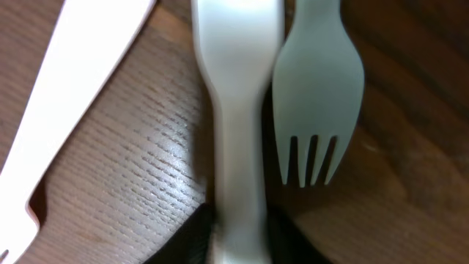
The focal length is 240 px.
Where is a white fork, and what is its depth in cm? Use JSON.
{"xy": [318, 83], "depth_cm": 6.7}
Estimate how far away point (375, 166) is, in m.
0.086
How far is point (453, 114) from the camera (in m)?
0.078
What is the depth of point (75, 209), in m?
0.104
